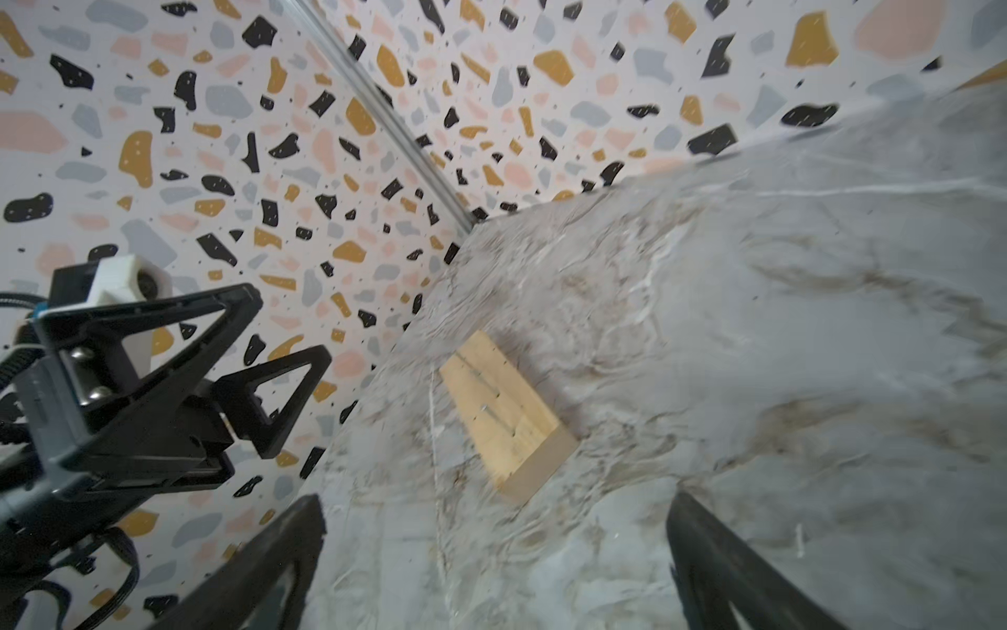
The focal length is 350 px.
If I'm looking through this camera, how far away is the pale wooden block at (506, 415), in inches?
about 13.9 in

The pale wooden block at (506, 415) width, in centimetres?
about 8.1 cm

